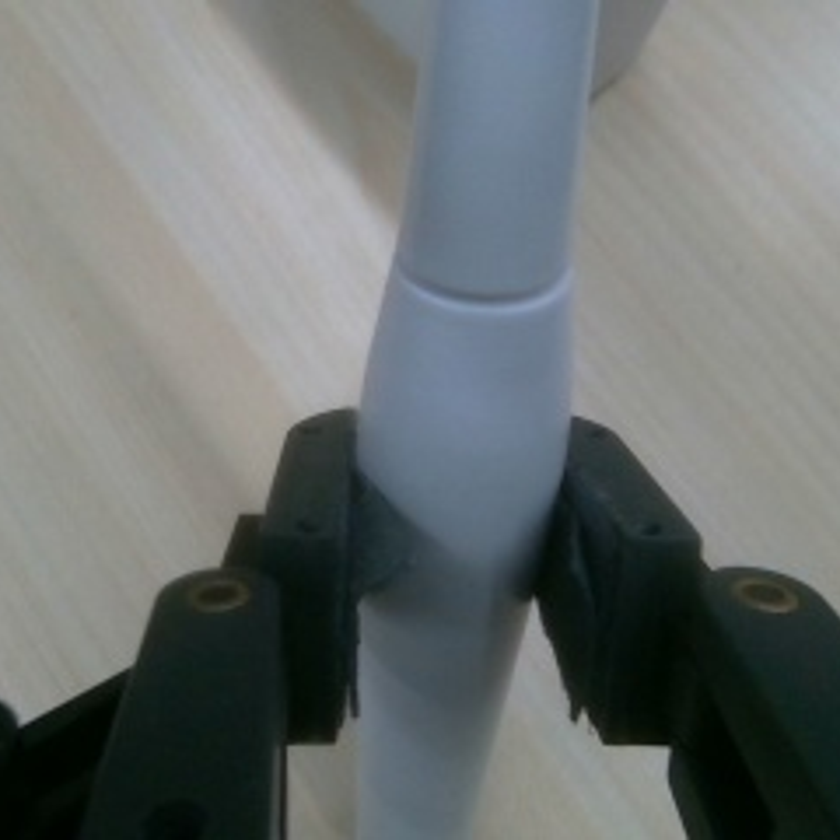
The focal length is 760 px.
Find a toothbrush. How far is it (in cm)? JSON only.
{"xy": [463, 407], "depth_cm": 7.9}
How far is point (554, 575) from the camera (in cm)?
9.0
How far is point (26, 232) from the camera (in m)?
0.220
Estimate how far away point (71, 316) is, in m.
0.215
